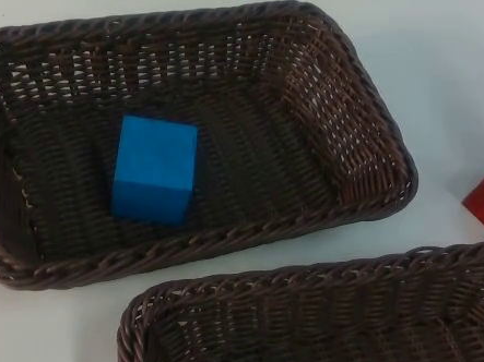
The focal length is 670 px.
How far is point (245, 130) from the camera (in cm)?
51.9
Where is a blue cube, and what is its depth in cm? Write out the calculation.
Location: (154, 172)
Opposite edges: (147, 221), (162, 122)
Apparent size = √((162 − 147)² + (221 − 122)²) = 100 px
Physical size ≈ 6.7 cm
Distance = focal length × physical size / apparent size = 670 × 6.7 / 100 = 44.9 cm
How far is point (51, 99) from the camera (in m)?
0.487
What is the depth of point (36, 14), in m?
0.558
